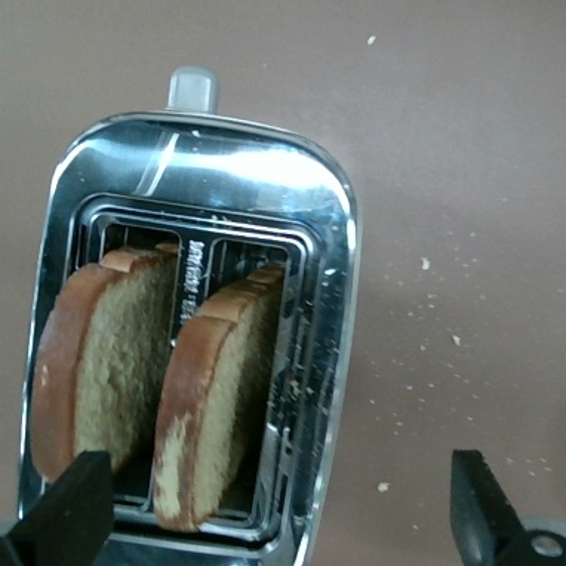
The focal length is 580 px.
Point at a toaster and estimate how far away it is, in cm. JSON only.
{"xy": [248, 194], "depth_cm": 26.6}
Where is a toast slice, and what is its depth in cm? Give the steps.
Pixel: (212, 412)
Opposite edges: (195, 529), (229, 285)
Size in pixels = sqrt((229 - 195)^2 + (529 - 285)^2) = 246 px
True size ≈ 10.9 cm
Depth = focal length * true size / size in pixels = 580 * 10.9 / 246 = 25.7 cm
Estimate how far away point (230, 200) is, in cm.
26.6
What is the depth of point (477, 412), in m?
0.462
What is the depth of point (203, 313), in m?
0.253
